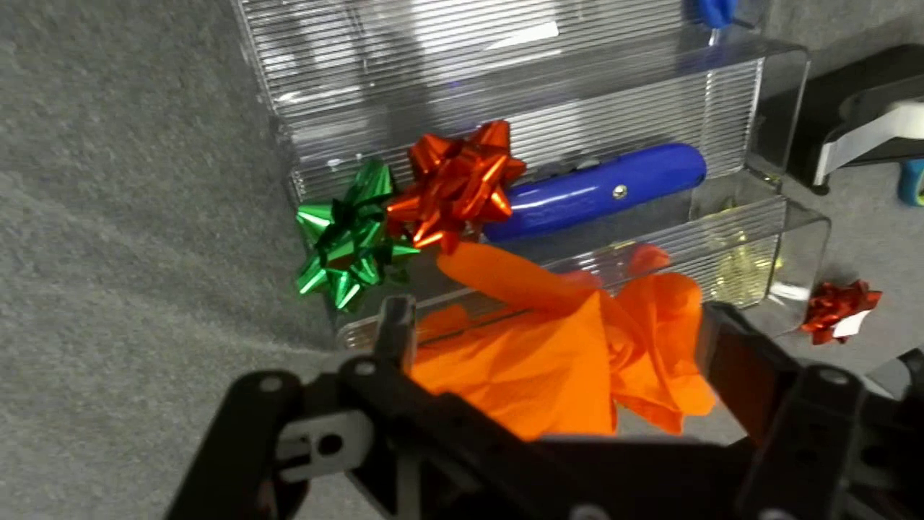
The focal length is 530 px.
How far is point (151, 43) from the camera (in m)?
0.225
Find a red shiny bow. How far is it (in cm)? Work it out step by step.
Location: (458, 183)
Edge pixels: (436, 244), (481, 125)
Span in the image = √((481 - 436)² + (244 - 125)²) = 127 px
Physical span ≈ 5.3 cm
Distance from the camera = focal length · physical span / span in the image = 530 · 5.3 / 127 = 22.1 cm
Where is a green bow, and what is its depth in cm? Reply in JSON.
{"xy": [353, 235], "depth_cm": 21.2}
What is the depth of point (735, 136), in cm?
29.7
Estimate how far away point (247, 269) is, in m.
0.287
